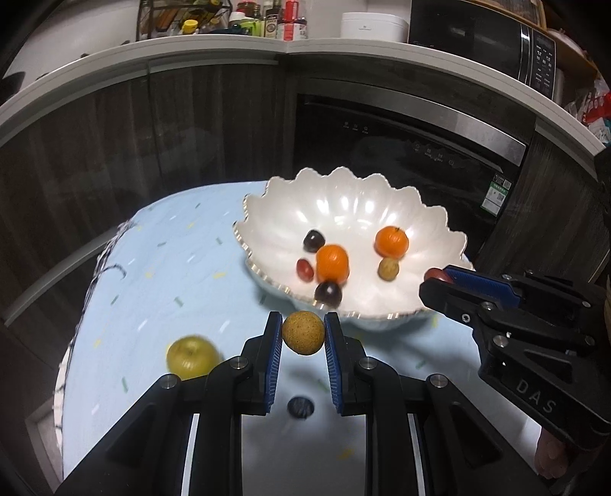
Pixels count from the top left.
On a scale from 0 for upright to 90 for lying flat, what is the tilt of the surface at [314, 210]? 50 degrees
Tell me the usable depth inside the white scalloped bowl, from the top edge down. 0.06 metres
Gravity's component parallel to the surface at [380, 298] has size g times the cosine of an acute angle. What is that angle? 83 degrees
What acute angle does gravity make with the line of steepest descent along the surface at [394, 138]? 2 degrees
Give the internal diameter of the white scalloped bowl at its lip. 0.27 metres
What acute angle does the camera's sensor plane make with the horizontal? 50 degrees
